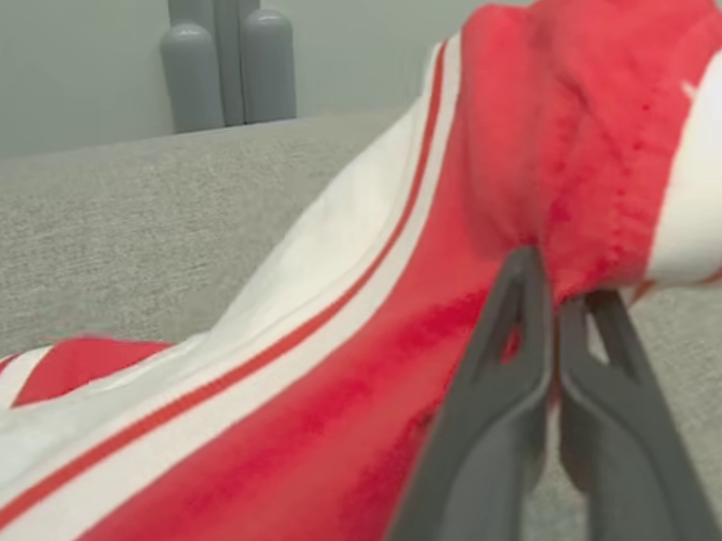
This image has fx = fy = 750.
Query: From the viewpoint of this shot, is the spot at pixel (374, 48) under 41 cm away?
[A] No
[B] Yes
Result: A
